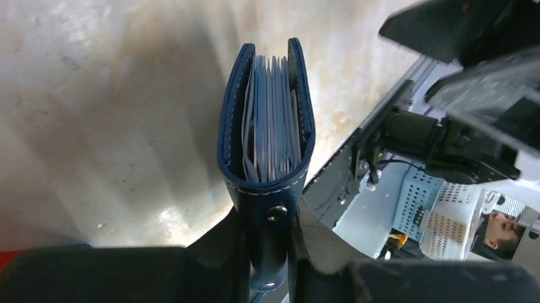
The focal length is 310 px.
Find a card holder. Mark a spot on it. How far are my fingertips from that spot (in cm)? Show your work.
Where the fingertips would meet: pixel (272, 197), depth ≈ 14.9 cm
Card holder: pixel (266, 197), depth ≈ 8.5 cm
Forward = object depth − fingertip depth = 8.5 − 14.9 = -6.4 cm
Right of the fingertips ≈ -0.2 cm
Down from the fingertips ≈ -0.8 cm
Distance = √(forward² + right² + down²) = √((-6.4)² + (-0.2)² + (-0.8)²) = 6.5 cm
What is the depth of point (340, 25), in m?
0.24
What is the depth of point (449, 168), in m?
0.36
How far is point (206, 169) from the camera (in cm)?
17.3
